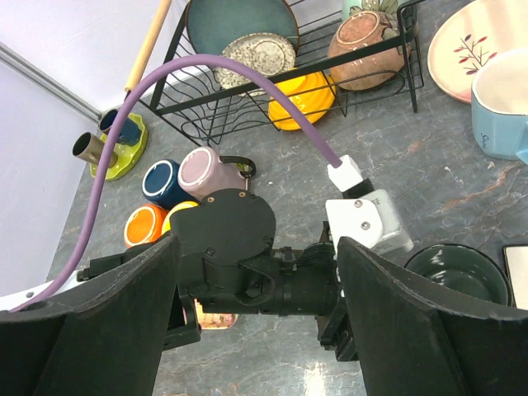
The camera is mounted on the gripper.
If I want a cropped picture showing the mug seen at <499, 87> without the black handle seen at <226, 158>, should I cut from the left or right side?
Left.

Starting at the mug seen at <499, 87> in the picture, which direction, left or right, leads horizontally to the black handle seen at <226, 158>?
Left.

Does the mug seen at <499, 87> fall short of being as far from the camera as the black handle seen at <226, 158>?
Yes.

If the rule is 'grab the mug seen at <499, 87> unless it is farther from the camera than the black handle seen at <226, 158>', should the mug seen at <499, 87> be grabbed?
Yes.

